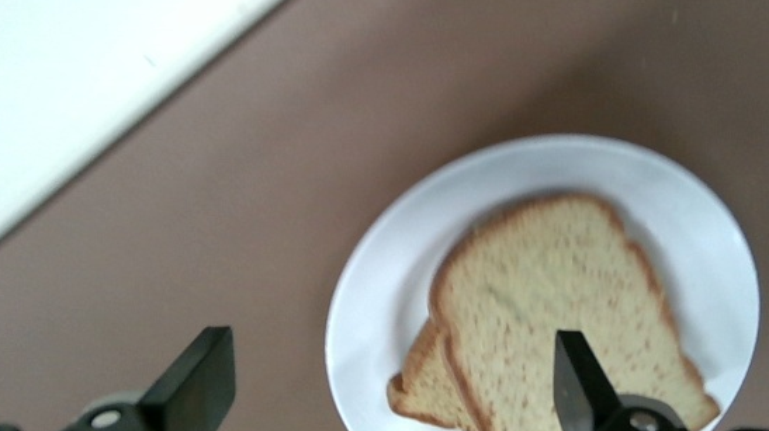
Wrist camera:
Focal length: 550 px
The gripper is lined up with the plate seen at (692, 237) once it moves 14.1 cm to the right and 0.1 cm up.
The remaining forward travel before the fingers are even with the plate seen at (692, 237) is 10.7 cm.
